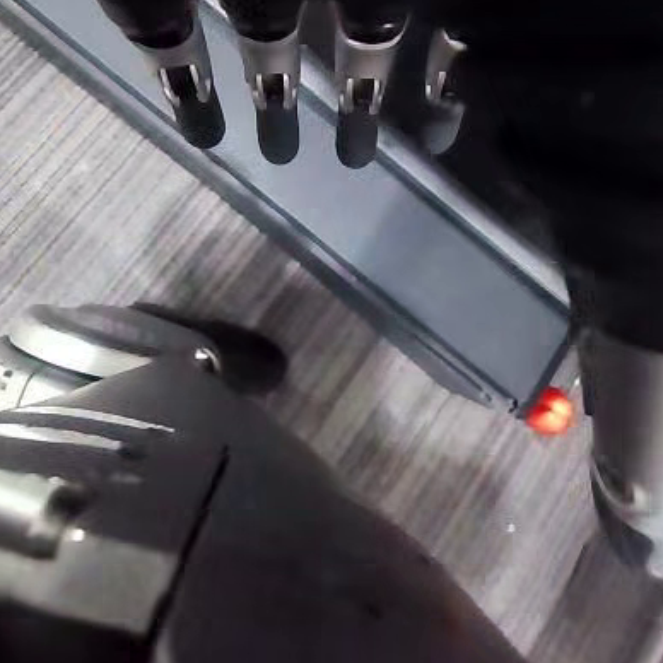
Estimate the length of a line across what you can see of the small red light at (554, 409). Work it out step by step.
Real span ≈ 5.2 cm
Endpoints: (539, 432), (565, 394)
Apparent span = √((565 − 539)² + (432 − 394)²) = 46 px
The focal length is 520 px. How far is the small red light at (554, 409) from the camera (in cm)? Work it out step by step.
Distance from the camera = focal length × real span ÷ apparent span = 520 × 5.2 ÷ 46 = 58.8 cm
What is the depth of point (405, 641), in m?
0.119
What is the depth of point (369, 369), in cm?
61.8
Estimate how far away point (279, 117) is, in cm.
16.6
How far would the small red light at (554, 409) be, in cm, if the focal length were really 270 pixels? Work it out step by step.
Distance from the camera = focal length × real span ÷ apparent span = 270 × 5.2 ÷ 46 = 30.5 cm
